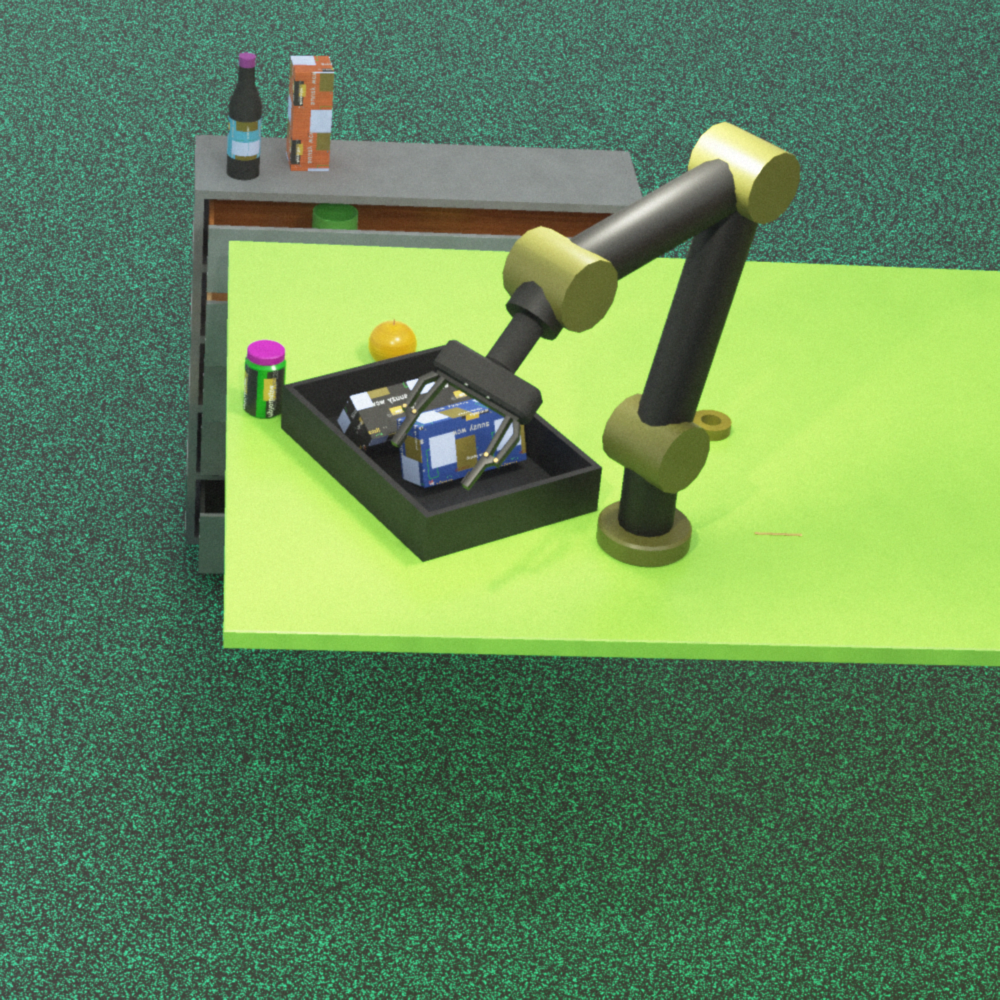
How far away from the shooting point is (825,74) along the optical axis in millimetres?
7603

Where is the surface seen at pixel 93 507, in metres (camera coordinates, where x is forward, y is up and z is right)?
(5.487, -0.015, -0.803)

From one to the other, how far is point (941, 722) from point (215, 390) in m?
1.476

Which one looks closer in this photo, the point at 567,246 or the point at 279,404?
the point at 567,246

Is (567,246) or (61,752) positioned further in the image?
(61,752)

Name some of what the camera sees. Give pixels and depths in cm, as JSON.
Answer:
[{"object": "box", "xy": [452, 443], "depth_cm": 402.0}, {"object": "jar", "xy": [264, 379], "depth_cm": 412.9}]

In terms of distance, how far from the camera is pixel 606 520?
3951 millimetres

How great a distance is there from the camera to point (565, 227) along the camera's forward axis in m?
5.240

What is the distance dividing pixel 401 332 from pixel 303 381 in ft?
0.770

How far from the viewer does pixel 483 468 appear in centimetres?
354.5

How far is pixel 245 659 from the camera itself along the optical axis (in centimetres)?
510.3

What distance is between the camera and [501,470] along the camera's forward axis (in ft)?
13.457

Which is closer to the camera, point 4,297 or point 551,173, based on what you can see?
point 551,173

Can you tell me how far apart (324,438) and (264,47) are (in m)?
3.595

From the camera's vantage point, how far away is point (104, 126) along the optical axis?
6.947 metres

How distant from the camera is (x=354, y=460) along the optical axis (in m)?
3.983

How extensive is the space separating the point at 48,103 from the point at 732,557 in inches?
140.76

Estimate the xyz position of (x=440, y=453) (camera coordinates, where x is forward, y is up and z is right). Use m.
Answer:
(4.012, 0.067, -0.086)
